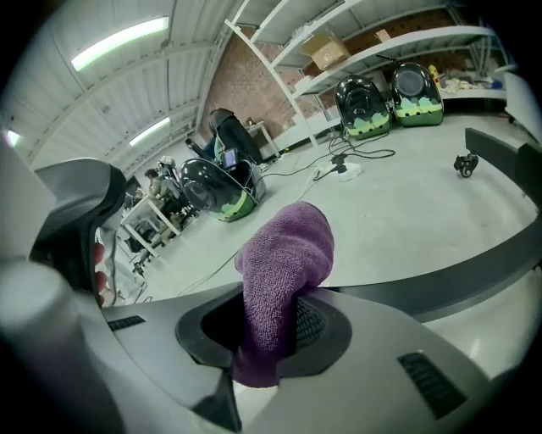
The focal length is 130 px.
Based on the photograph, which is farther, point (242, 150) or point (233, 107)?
point (233, 107)

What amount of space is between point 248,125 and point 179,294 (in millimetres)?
3063

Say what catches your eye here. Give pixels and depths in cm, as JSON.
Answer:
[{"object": "purple cloth", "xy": [285, 258], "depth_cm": 8.5}]

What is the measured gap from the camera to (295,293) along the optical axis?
0.267 feet

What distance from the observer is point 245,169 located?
2.263 feet

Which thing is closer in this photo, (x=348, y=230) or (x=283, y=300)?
(x=283, y=300)

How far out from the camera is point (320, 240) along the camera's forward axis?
0.104 meters

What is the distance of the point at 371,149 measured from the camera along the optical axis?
0.511 meters

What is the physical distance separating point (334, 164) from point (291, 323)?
617mm

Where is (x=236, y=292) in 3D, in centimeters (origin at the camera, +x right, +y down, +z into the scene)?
(-2.2, 5.1, 8.0)

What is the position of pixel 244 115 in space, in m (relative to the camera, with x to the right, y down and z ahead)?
(-0.557, -2.298, 2.410)

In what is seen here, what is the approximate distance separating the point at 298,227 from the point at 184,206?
8.278 feet

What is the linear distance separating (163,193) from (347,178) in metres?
2.408

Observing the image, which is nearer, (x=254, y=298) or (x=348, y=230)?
(x=254, y=298)

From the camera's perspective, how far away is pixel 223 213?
0.666m

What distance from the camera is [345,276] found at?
0.630 ft

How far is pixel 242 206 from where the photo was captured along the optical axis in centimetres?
65.8

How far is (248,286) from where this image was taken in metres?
0.081
